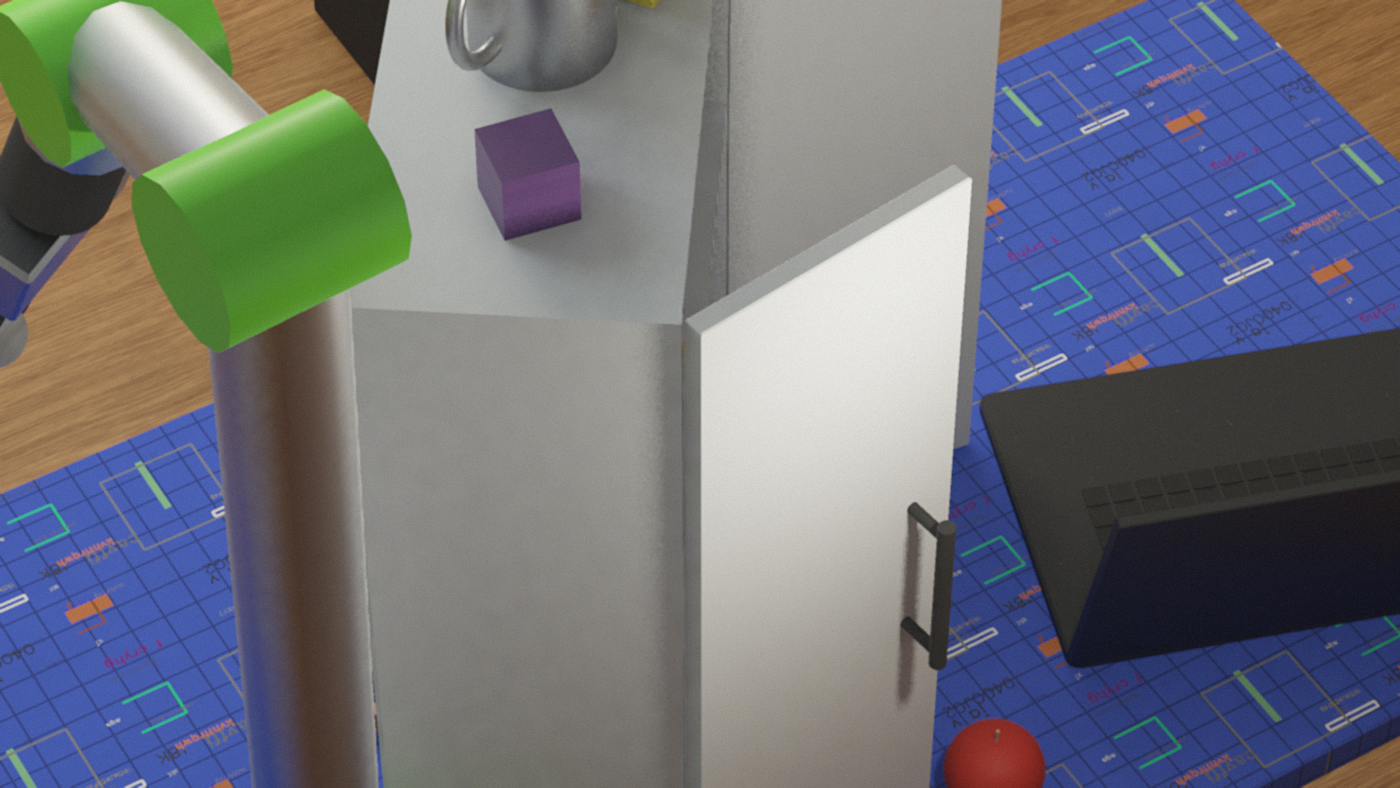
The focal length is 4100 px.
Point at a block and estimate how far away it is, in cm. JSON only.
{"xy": [528, 174], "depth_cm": 211.6}
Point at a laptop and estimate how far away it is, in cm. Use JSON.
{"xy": [1201, 455], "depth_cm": 282.7}
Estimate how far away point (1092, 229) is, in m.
2.989
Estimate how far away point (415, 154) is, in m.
2.187
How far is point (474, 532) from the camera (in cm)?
223.9
